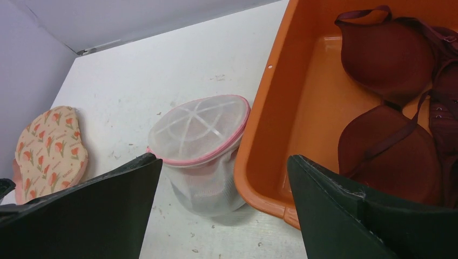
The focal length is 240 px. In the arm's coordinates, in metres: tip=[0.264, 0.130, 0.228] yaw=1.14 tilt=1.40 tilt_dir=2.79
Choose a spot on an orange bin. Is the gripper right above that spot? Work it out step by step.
Orange bin: pixel (264, 108)
Where the gripper would land: (268, 198)
Offset right in the picture ≈ 0.003 m
Offset up in the picture ≈ 0.117 m
Picture right, in the arm's axes = (cos(yaw), sin(yaw)) = (cos(1.14), sin(1.14)) = (0.418, 0.909)
Picture up, in the arm's axes = (-sin(yaw), cos(yaw)) = (-0.909, 0.418)
Move = offset right × picture right + offset up × picture up = 0.003 × (0.418, 0.909) + 0.117 × (-0.909, 0.418) = (-0.105, 0.052) m
New position = tip + move = (0.264, 0.130) + (-0.105, 0.052) = (0.159, 0.182) m
Length of the move = √((-0.105)² + 0.052²) = 0.117 m
Lined up (within 0.02 m)? 0.117 ≥ 0.02, so no
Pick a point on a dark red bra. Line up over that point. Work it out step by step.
Dark red bra: pixel (389, 54)
Where the gripper would land: (268, 198)
Offset right in the picture ≈ 0.183 m
Offset up in the picture ≈ 0.206 m
Picture right, in the arm's axes = (cos(yaw), sin(yaw)) = (cos(1.14), sin(1.14)) = (0.418, 0.909)
Picture up, in the arm's axes = (-sin(yaw), cos(yaw)) = (-0.909, 0.418)
Move = offset right × picture right + offset up × picture up = 0.183 × (0.418, 0.909) + 0.206 × (-0.909, 0.418) = (-0.111, 0.252) m
New position = tip + move = (0.264, 0.130) + (-0.111, 0.252) = (0.153, 0.382) m
Length of the move = √((-0.111)² + 0.252²) = 0.275 m
Lined up before the move (within 0.02 m)? 0.275 ≥ 0.02, so no
